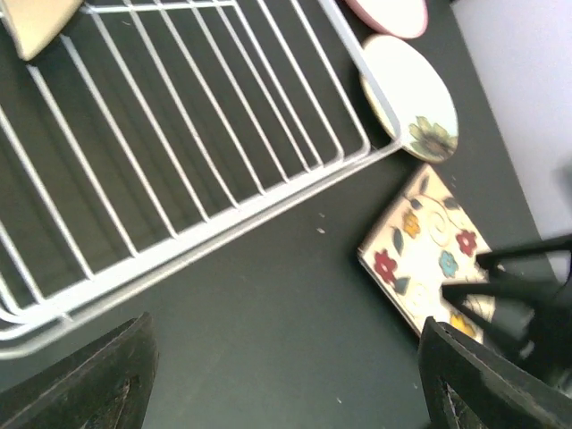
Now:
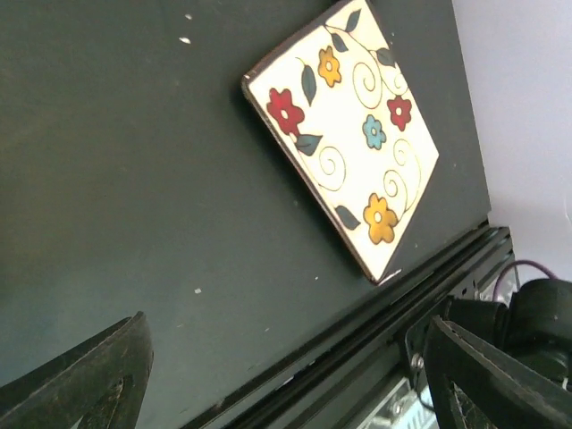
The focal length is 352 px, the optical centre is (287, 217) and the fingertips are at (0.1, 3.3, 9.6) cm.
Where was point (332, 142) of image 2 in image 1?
[418, 280]
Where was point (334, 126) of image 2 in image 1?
[419, 267]
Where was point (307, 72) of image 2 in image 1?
[396, 232]
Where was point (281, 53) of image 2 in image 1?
[378, 226]
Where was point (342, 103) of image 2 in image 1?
[422, 247]
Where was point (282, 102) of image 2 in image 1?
[383, 260]
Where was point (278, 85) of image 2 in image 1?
[379, 248]
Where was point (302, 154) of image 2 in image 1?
[399, 295]
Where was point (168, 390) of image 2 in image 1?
out of view
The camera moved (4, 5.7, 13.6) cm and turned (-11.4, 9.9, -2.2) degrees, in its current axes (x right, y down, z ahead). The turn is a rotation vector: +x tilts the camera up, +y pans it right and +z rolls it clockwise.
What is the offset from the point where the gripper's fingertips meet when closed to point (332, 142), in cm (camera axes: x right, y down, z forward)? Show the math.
Match in image 1: (418, 280)
Lens distortion: small
Without the rotation = (418, 280) rotated by (11.4, -9.9, 2.2) degrees = (350, 211)
Disparity in y = 211 - 142 = 69 px
Pixels from centre = 211 - 217 = -6 px
Depth = (focal length * move down - pixels from centre * move ahead) / disparity = (352 * 5.7 - (-6) * 13.6) / 69 = (2006.4 - (-81.6)) / 69 = 2088 / 69 = 30.3 cm
Right of the camera = (x - centre x) * depth / focal length = (332 - 287) * 30.3 / 352 = 3.9 cm
Down from the camera = (y - centre y) * depth / focal length = (142 - 217) * 30.3 / 352 = -6.5 cm
From the fingertips = (right, down, depth) - fingertips = (3.9, -6.5, 30.3) - (0.1, 3.3, 9.6) = (3.8, -9.8, 20.7) cm
Between the fingers? no
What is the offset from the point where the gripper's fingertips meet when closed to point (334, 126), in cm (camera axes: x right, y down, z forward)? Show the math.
Match in image 1: (419, 267)
Lens distortion: small
Without the rotation = (419, 267) rotated by (11.4, -9.9, 2.2) degrees = (352, 199)
Disparity in y = 199 - 126 = 73 px
Pixels from centre = 199 - 217 = -18 px
Depth = (focal length * move down - pixels from centre * move ahead) / disparity = (352 * 5.7 - (-18) * 13.6) / 73 = (2006.4 - (-244.8)) / 73 = 2251.2 / 73 = 30.8 cm
Right of the camera = (x - centre x) * depth / focal length = (334 - 287) * 30.8 / 352 = 4.1 cm
Down from the camera = (y - centre y) * depth / focal length = (126 - 217) * 30.8 / 352 = -8.0 cm
From the fingertips = (right, down, depth) - fingertips = (4.1, -8.0, 30.8) - (0.1, 3.3, 9.6) = (4.0, -11.3, 21.2) cm
Between the fingers? no
